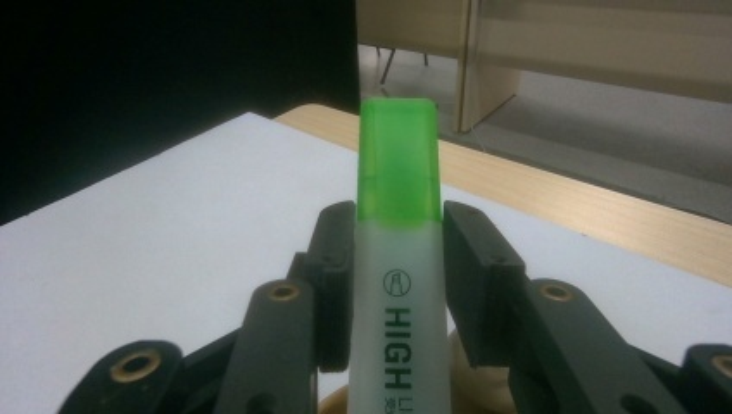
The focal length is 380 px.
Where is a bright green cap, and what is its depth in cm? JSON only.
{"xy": [397, 150], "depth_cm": 9.4}
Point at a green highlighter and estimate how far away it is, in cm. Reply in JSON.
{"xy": [399, 371], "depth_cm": 7.4}
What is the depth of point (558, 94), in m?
2.060
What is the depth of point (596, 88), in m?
2.082
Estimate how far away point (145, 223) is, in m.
0.309
